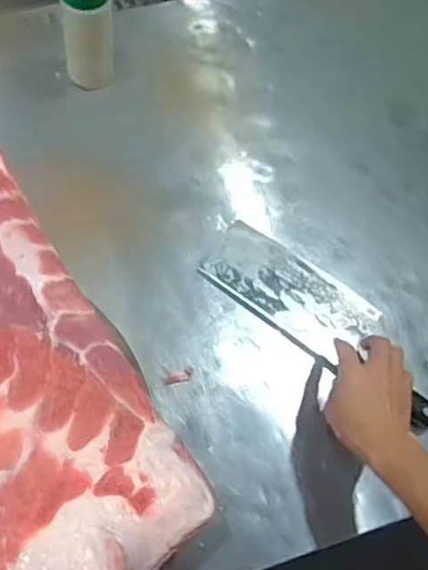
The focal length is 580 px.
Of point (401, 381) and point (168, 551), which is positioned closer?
point (168, 551)

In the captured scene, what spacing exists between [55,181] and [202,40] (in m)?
0.317

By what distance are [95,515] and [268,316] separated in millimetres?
332

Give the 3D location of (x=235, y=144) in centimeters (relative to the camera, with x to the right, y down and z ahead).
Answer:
(2.7, -19.2, 83.4)

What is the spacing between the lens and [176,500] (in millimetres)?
521

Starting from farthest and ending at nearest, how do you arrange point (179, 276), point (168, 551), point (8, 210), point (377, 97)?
point (377, 97)
point (179, 276)
point (8, 210)
point (168, 551)

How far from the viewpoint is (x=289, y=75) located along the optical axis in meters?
0.906

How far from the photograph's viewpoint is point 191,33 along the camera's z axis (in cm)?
90.8

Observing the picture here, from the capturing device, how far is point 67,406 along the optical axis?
0.537 meters

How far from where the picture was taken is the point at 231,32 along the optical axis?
0.921 meters

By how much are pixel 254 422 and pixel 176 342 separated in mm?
132

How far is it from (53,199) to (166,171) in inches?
6.15

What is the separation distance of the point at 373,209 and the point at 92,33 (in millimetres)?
428

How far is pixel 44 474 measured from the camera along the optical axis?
0.507 meters

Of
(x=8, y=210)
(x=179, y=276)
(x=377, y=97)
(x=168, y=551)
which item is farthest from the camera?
(x=377, y=97)

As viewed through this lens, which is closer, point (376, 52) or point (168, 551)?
point (168, 551)

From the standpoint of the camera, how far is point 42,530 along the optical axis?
1.557ft

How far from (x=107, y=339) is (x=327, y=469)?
0.306 metres

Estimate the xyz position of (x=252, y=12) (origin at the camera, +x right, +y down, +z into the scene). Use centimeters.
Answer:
(5.6, -41.2, 94.7)

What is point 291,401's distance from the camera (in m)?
0.680

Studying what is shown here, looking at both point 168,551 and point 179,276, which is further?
point 179,276

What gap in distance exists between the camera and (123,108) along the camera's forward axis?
84.1cm

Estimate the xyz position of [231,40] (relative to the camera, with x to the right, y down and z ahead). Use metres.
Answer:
(0.024, -0.361, 0.916)
